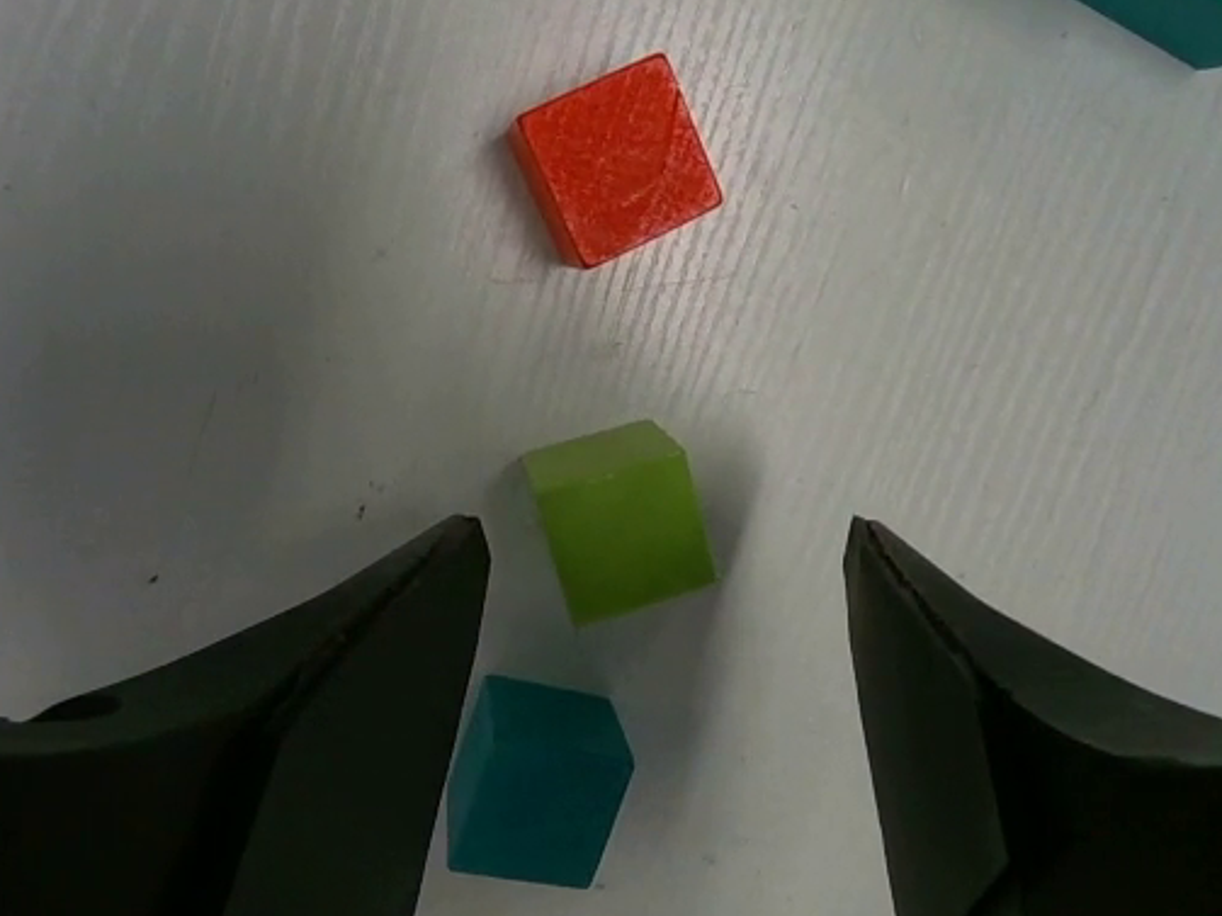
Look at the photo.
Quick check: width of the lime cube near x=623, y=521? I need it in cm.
Just about 2.5 centimeters.
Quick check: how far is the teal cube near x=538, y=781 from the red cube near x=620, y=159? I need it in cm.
I get 10.1 centimeters.
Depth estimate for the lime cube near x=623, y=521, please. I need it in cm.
Its depth is about 15.3 centimeters.
